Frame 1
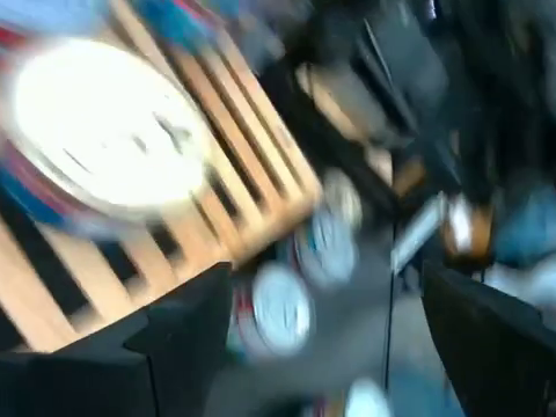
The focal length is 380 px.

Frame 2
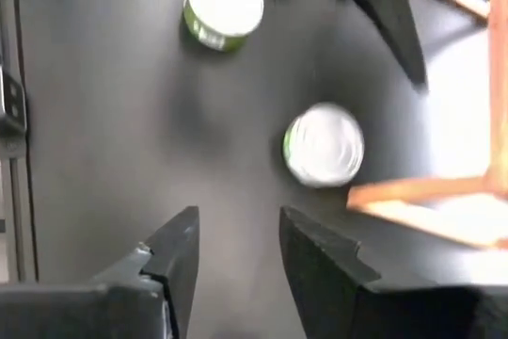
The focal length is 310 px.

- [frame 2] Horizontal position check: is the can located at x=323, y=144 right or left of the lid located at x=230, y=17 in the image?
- Right.
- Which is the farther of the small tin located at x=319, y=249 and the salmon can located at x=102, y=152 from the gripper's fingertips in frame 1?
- The small tin.
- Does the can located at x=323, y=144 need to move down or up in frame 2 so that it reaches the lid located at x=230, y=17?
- Up.
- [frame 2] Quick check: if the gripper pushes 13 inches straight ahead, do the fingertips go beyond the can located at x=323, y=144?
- Yes.
